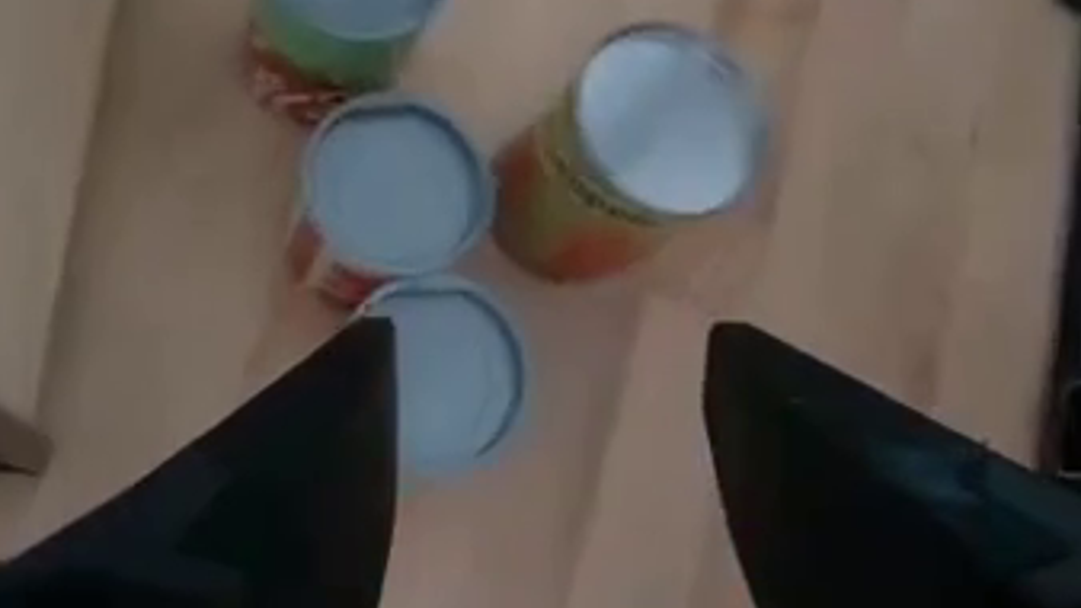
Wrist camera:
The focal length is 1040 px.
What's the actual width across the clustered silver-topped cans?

Approx. 6.8 centimeters.

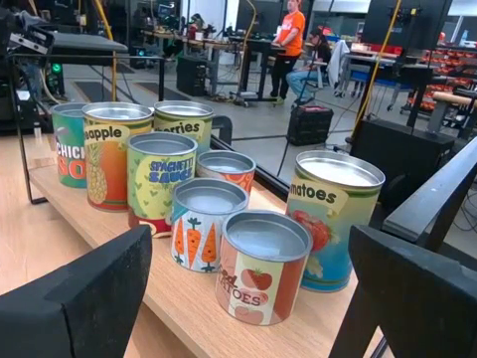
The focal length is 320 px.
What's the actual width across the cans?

Approx. 5.7 centimeters.

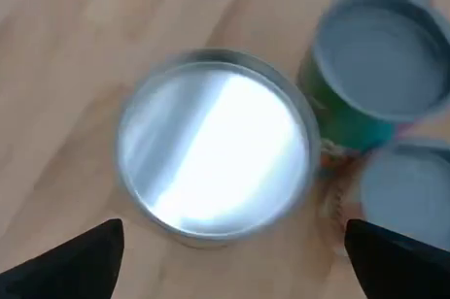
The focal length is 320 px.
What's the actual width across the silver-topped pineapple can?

Approx. 6.5 centimeters.

